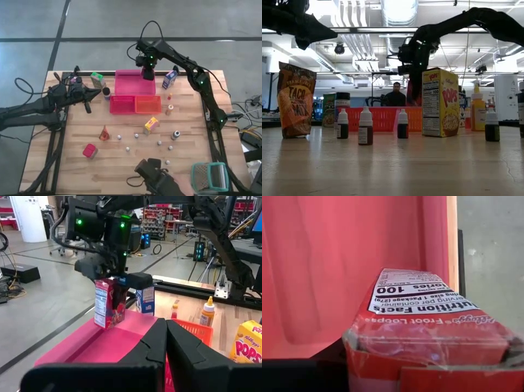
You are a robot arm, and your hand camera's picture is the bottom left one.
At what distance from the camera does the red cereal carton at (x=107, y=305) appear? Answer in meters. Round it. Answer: about 0.42 m
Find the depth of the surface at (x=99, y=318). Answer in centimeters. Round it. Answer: about 44 cm
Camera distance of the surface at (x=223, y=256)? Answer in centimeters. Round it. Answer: about 55 cm
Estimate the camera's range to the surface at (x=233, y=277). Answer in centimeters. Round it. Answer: about 61 cm
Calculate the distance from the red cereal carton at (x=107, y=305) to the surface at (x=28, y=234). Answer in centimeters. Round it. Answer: about 600 cm
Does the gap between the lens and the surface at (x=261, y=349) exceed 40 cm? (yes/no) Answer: no
